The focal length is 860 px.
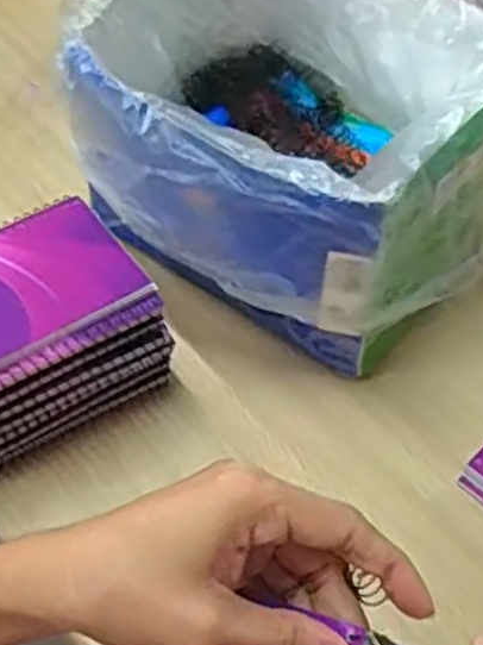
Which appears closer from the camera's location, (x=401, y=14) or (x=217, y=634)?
(x=217, y=634)

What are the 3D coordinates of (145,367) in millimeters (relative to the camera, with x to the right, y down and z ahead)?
(-53, 25, 478)

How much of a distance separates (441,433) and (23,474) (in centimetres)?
23.9

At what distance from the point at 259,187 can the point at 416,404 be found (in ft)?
0.562

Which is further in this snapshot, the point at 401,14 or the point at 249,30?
the point at 249,30

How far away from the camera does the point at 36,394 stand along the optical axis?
438mm

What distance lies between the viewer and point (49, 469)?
0.488 meters

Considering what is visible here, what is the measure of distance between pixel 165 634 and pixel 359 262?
231 millimetres

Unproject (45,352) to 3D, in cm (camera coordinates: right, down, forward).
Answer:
(-9.8, 1.5, 42.8)

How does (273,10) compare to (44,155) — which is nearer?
(273,10)

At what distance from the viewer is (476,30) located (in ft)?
1.696

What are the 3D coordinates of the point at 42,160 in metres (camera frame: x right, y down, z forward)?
(-0.151, -0.122, 0.656)

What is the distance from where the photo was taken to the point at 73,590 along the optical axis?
28.9 cm

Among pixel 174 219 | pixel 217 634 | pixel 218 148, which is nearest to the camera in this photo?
pixel 217 634

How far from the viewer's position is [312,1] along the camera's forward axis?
582 mm

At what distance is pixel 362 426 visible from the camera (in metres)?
0.499

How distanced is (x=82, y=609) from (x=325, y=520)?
0.289 ft

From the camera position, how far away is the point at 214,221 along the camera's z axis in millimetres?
453

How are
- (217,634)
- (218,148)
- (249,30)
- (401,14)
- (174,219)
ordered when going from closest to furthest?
(217,634) < (218,148) < (174,219) < (401,14) < (249,30)

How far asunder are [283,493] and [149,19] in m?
0.359

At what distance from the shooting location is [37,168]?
25.75 inches

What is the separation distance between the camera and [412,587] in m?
0.303

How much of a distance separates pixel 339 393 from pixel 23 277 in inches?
7.67
